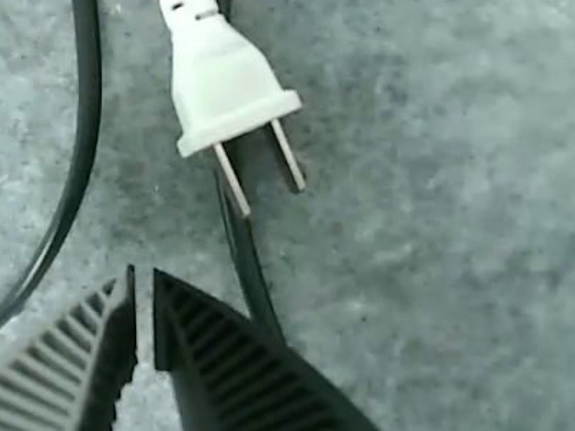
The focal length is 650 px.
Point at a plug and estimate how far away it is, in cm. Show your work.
Pixel: (227, 92)
Endpoints: (176, 110), (259, 49)
Size in the image = sqrt((259 - 176)**2 + (110 - 49)**2) = 103 px
Actual size ~ 1.7 cm
Distance from the camera = focal length * actual size / size in the image = 650 * 1.7 / 103 = 10.7 cm
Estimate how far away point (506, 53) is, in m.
0.113
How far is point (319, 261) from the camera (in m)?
0.119
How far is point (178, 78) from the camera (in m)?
0.108
